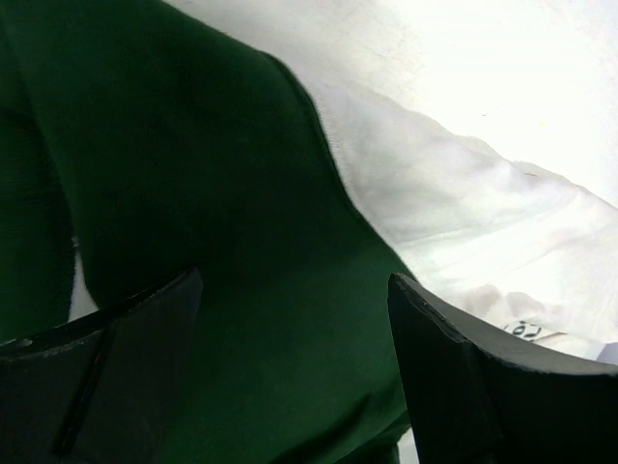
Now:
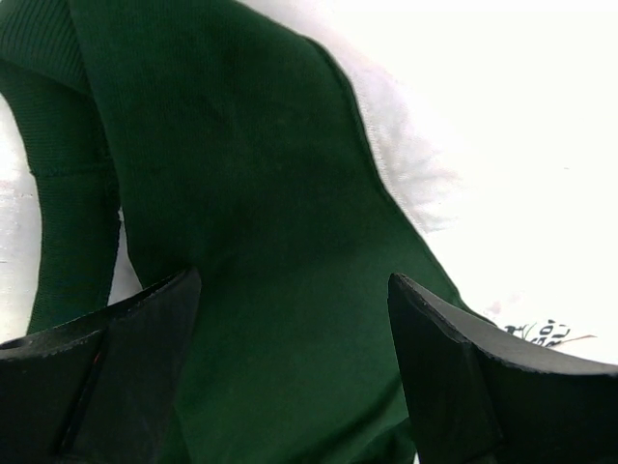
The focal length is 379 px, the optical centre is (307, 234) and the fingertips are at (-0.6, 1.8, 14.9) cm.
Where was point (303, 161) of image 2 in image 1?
[268, 180]
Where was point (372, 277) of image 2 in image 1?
[343, 292]
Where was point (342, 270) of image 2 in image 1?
[311, 285]
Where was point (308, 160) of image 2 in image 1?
[273, 179]
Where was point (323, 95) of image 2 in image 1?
[284, 112]
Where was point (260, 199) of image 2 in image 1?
[226, 219]
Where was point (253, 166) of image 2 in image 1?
[215, 186]
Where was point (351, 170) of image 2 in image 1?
[317, 188]
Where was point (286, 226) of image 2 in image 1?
[254, 246]
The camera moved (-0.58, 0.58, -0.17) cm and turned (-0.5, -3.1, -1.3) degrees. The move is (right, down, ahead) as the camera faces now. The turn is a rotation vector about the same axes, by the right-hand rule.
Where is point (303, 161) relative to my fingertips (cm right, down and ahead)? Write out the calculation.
In image 1: (268, 180)
Lens distortion: small
Without the rotation = (268, 180) rotated by (0.5, 3.1, 1.3) degrees = (290, 176)
Shift in y = 176 - 161 = 15 px
Pixels from centre = 176 - 234 = -58 px
Depth = (focal length * move down - pixels from centre * move ahead) / shift = (379 * 0.58 - (-58) * (-0.17)) / 15 = (219.82 - 9.86) / 15 = 209.96 / 15 = 14.0 cm
Right of the camera = (x - centre x) * depth / focal length = (303 - 307) * 14.0 / 379 = -0.1 cm
Down from the camera = (y - centre y) * depth / focal length = (161 - 234) * 14.0 / 379 = -2.7 cm
From the fingertips = (right, down, depth) - fingertips = (-0.1, -2.7, 14.0) - (-0.6, 1.8, 14.9) = (0.5, -4.5, -0.9) cm
Between the fingers? no
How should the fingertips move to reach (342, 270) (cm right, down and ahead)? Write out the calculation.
In image 1: (311, 285)
Lens distortion: small
Without the rotation = (311, 285) rotated by (0.5, 3.1, 1.3) degrees = (330, 282)
Shift in x = 330 - 342 = -12 px
Pixels from centre = 330 - 307 = 23 px
Depth = (focal length * move right - pixels from centre * move ahead) / shift = (379 * (-0.58) - 23 * (-0.17)) / (-12) = (-219.82 - (-3.91)) / (-12) = -215.91 / (-12) = 18.0 cm
Right of the camera = (x - centre x) * depth / focal length = (342 - 307) * 18.0 / 379 = 1.7 cm
Down from the camera = (y - centre y) * depth / focal length = (270 - 234) * 18.0 / 379 = 1.7 cm
From the fingertips = (right, down, depth) - fingertips = (1.7, 1.7, 18.0) - (-0.6, 1.8, 14.9) = (2.3, -0.1, 3.1) cm
Between the fingers? no
